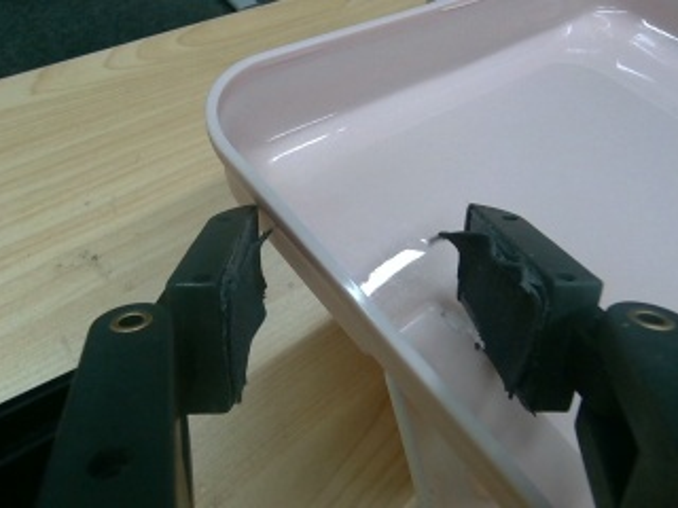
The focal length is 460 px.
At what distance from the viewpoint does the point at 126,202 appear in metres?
0.217

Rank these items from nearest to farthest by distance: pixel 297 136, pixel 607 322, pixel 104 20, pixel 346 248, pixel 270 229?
pixel 607 322, pixel 270 229, pixel 346 248, pixel 297 136, pixel 104 20

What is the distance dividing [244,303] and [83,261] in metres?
0.143

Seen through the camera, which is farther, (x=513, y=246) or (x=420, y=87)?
(x=420, y=87)

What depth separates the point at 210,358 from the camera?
0.080m

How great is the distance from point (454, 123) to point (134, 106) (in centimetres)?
17.5

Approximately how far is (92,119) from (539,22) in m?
0.223

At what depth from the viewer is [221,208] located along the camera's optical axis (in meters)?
0.225

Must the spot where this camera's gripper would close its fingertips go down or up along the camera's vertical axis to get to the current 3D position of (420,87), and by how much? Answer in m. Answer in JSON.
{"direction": "up", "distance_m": 0.061}

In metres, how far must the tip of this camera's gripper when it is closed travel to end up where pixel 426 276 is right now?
0.044

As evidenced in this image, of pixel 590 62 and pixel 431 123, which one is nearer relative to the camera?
pixel 431 123

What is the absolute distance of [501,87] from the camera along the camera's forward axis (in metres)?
0.192

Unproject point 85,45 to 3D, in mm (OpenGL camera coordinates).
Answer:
(-677, 558, -1208)

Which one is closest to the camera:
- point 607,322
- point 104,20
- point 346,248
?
point 607,322

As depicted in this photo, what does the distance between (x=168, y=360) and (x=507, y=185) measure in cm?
14.2

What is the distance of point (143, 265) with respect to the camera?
202 millimetres

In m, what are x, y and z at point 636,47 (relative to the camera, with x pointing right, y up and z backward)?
(0.133, 0.093, -0.207)

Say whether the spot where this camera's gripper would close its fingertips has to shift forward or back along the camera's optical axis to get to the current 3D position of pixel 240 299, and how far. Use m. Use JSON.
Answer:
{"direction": "back", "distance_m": 0.021}

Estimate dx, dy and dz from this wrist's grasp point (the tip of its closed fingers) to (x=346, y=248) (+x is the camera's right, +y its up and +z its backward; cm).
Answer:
(0.0, -0.3, -3.8)

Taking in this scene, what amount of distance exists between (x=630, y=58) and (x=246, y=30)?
224mm

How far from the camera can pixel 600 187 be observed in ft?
0.568

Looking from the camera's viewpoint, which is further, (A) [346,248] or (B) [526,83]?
(B) [526,83]

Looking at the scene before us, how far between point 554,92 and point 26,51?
1.393 m

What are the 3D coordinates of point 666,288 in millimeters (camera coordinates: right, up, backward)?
(108, -12, -153)

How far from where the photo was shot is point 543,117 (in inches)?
7.36

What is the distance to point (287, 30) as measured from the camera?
312 mm

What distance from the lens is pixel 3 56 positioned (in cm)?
113.7
